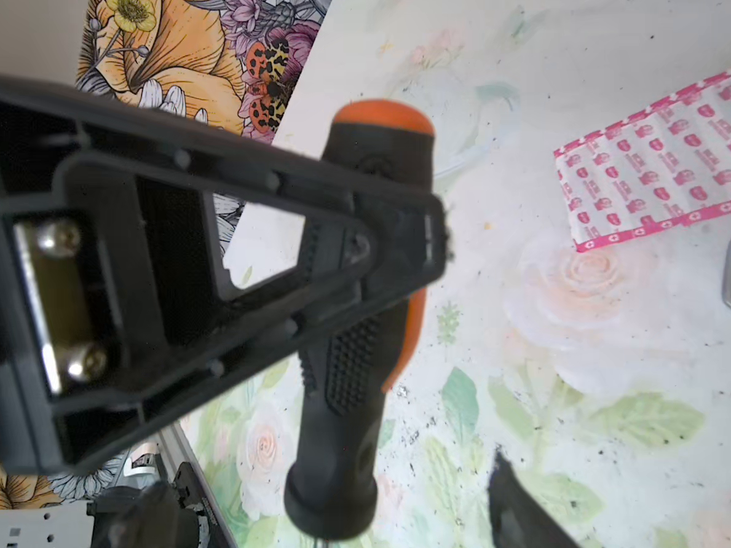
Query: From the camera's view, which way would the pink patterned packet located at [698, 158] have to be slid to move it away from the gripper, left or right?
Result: right
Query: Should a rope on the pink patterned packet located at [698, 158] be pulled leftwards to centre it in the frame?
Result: yes
